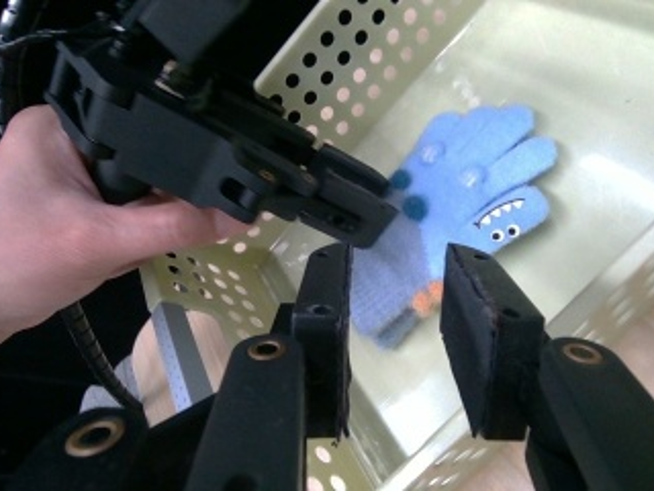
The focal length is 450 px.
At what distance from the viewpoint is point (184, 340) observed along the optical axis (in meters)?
0.219

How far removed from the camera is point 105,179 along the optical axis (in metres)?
0.178

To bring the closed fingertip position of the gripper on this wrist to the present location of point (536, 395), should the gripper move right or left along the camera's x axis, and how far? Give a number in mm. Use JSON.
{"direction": "right", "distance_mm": 18}

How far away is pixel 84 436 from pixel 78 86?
5.34 inches

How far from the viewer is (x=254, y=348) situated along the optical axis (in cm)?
6.9

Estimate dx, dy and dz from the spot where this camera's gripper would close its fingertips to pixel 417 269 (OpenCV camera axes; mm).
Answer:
(28, 5, 96)

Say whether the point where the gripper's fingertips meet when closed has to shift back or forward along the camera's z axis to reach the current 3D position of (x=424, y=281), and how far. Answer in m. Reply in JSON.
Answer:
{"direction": "forward", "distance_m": 0.092}

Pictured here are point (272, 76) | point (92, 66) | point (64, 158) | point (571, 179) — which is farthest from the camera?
point (272, 76)

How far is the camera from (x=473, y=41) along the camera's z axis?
0.892ft

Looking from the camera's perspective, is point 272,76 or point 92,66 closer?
point 92,66

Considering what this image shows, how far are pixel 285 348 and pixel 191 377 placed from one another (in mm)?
151

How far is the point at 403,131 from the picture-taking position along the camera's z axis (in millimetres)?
283

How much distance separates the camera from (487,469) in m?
0.181

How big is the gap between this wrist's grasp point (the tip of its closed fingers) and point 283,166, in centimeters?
7.1

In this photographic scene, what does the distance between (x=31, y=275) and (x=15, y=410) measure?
1.242 m

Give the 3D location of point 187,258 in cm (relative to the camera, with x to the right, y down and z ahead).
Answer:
(-8.5, 0.8, 27.6)

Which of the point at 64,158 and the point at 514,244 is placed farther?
the point at 514,244

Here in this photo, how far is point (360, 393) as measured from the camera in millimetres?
232

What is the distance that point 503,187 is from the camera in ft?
0.675

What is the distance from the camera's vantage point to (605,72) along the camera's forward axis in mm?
210

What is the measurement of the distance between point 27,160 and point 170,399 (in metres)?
0.221

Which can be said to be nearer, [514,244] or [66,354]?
[514,244]

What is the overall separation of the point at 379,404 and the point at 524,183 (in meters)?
0.131

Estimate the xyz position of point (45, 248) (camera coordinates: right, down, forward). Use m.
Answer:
(-0.104, 0.001, 0.170)

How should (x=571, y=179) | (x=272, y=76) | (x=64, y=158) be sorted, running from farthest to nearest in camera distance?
(x=272, y=76)
(x=571, y=179)
(x=64, y=158)

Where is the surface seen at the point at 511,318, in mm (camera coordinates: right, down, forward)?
(30, 12, 71)

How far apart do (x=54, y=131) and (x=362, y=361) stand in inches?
6.89
